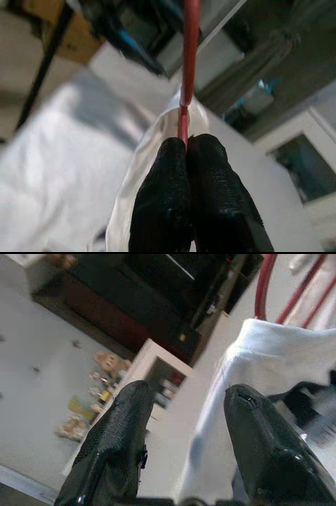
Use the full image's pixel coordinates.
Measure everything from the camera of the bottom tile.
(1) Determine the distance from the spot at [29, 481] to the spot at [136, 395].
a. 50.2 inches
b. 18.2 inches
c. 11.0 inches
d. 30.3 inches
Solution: a
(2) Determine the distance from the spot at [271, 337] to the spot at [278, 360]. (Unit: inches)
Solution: 0.7 inches
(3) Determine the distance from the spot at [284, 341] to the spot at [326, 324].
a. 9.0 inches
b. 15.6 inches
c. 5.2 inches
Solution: a
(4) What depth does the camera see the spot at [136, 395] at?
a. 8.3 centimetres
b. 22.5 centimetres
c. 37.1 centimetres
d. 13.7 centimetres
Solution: a
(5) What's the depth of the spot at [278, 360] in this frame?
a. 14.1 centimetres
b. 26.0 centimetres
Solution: a
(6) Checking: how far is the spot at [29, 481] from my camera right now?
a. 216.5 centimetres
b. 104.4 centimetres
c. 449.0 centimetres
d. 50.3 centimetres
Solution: b
